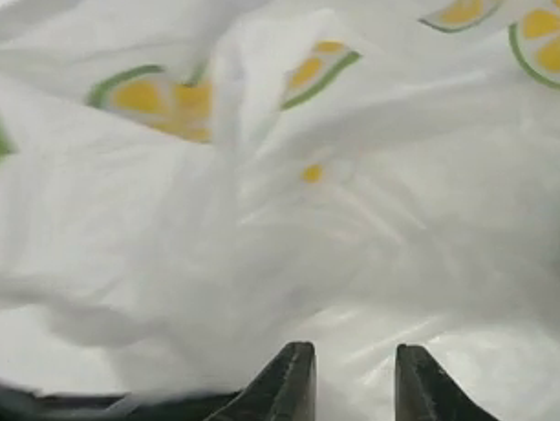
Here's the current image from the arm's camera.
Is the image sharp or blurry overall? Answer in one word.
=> Blurry
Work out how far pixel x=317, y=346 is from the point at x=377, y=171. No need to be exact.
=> Estimated: 10 centimeters.
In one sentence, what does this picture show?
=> Two dark gripper fingertips point toward a crumpled white sheet-like material printed with yellow-orange citrus slices edged in green.
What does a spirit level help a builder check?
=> Whether a surface is level or plumb
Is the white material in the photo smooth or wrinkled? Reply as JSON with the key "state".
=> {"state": "wrinkled"}
